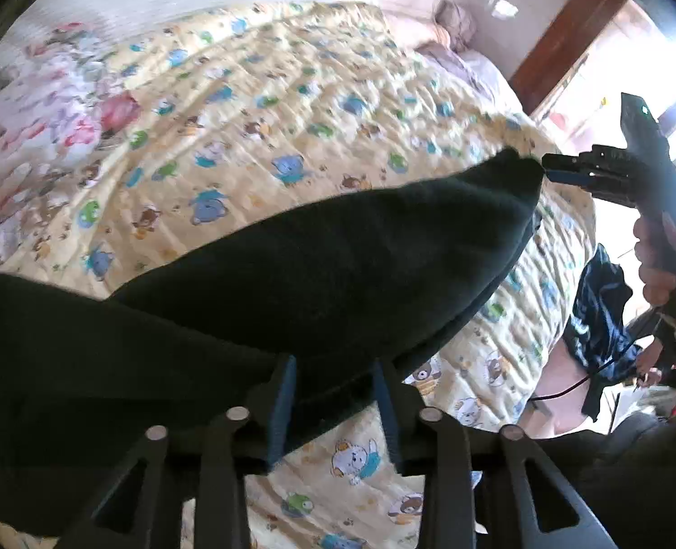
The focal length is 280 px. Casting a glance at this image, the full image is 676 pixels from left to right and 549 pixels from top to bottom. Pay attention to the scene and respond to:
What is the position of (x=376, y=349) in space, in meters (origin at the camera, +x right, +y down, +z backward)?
(0.022, 0.041, -0.150)

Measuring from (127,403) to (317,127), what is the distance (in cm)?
28.1

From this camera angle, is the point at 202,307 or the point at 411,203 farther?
the point at 411,203

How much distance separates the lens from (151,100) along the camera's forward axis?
0.220 m

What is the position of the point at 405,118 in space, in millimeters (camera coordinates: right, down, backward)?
(83, -193, -296)

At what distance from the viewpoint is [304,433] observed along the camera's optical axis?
0.138 meters

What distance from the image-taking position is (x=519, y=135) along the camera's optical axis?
0.349 meters

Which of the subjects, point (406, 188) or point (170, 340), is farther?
point (406, 188)

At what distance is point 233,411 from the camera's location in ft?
0.237

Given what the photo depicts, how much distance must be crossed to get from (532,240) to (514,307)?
103 mm

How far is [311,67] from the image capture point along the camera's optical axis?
11.64 inches

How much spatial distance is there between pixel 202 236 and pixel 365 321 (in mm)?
133

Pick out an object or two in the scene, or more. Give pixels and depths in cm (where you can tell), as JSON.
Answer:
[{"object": "black pants", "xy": [331, 266], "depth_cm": 16.0}, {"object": "dark blue garment", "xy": [600, 302]}, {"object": "flowered blanket", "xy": [37, 121]}, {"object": "yellow quilt", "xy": [258, 135], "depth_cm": 23.3}]

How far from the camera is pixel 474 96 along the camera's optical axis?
38.0 centimetres

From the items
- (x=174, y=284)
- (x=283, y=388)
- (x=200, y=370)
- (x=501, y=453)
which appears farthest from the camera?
(x=174, y=284)

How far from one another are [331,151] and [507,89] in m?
1.421

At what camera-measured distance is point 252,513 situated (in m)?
0.137

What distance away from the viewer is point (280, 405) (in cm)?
8.3
